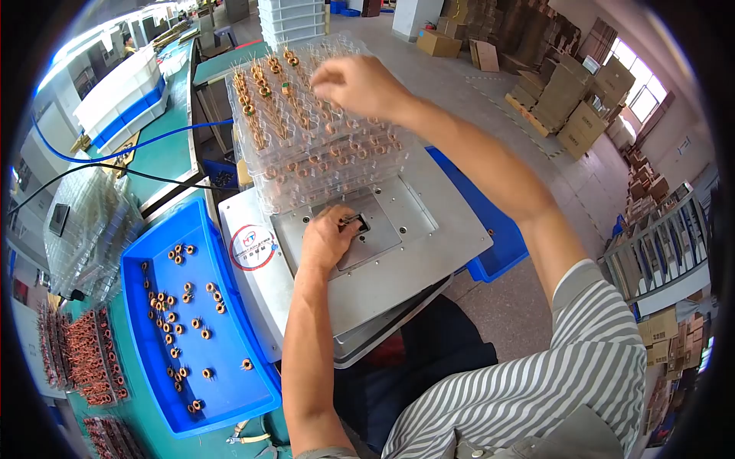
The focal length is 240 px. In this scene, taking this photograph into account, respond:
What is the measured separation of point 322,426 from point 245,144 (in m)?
0.422

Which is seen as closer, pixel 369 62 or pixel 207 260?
pixel 369 62

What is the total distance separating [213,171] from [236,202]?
48.53 inches

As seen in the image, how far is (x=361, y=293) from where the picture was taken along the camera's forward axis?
0.401 meters

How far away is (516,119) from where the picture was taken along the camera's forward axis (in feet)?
5.819

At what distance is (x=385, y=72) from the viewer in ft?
0.711

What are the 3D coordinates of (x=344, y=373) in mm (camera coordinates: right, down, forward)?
(-56, 345, 538)

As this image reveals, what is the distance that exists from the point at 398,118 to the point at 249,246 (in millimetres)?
345

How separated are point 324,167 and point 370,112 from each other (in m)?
0.163

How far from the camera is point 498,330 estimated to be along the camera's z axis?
1074 mm

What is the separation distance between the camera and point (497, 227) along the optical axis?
62.7 cm

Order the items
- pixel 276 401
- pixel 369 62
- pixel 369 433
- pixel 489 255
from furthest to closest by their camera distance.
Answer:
1. pixel 489 255
2. pixel 369 433
3. pixel 276 401
4. pixel 369 62

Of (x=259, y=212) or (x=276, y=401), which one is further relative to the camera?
(x=259, y=212)

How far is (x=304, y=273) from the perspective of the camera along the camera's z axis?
14.06 inches

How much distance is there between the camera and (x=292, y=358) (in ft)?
0.966

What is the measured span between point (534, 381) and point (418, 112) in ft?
1.092

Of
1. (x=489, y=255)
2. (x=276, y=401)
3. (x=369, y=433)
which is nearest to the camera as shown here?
(x=276, y=401)

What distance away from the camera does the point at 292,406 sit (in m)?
0.257

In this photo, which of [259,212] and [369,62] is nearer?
[369,62]

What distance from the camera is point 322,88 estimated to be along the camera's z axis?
0.814 feet

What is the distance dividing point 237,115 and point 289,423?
0.477 m

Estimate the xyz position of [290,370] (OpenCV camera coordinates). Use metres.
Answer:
(-0.109, 0.185, 0.287)

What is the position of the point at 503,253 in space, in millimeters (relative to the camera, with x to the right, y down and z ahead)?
(402, 36, 607)
